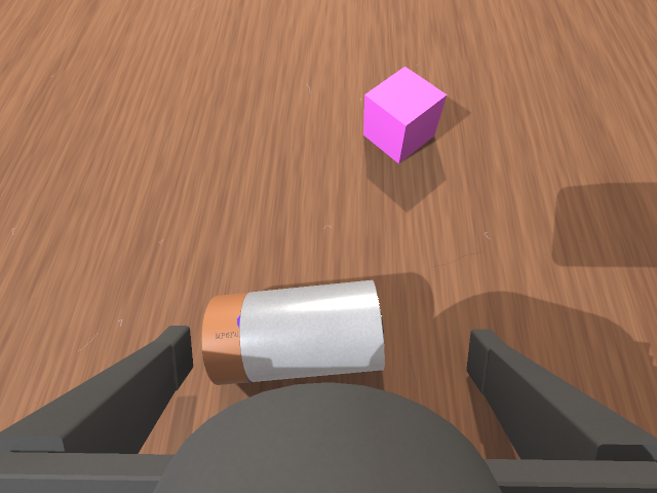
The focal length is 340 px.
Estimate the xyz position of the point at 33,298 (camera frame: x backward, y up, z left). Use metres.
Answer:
(-0.160, -0.024, 0.140)

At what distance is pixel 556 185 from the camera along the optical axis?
0.17 m

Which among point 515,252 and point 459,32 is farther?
point 459,32

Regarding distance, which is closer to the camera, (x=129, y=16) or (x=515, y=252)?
(x=515, y=252)

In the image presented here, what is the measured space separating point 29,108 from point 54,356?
16.6 cm

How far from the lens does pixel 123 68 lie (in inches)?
8.82

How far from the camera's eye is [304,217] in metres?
0.17

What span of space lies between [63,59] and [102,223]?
0.477 feet

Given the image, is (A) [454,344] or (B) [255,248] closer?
(A) [454,344]

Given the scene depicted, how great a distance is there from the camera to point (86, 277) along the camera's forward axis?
0.534 ft

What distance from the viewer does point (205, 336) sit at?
11.4 cm

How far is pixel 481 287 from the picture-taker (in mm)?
148

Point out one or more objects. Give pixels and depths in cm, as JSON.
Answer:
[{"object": "cube", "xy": [402, 114], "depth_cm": 15.6}, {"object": "battery", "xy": [294, 333], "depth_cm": 11.3}]

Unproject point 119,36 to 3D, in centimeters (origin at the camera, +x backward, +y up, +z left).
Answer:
(-23.8, 14.8, 14.7)

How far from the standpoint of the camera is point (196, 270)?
16.0cm

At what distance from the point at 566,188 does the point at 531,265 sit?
4.7 cm

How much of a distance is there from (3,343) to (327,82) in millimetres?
211

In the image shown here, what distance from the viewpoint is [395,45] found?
215 mm
